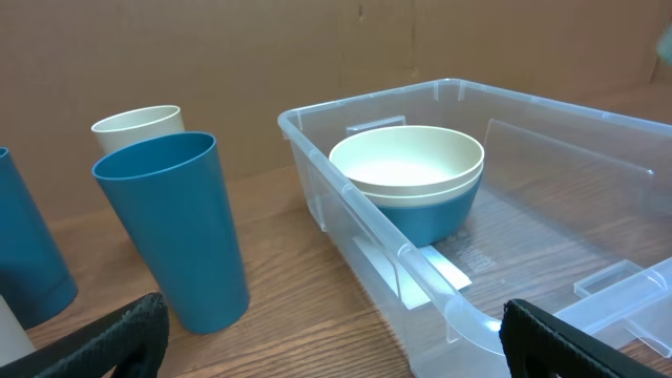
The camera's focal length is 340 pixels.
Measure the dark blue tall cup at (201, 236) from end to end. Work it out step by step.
True span ≈ 17.8 cm
Endpoints: (144, 140), (244, 309)
Apparent span = √((244 - 144)² + (309 - 140)²) = 196 px
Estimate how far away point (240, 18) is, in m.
0.502
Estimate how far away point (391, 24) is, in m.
0.584
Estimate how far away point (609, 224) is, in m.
0.339
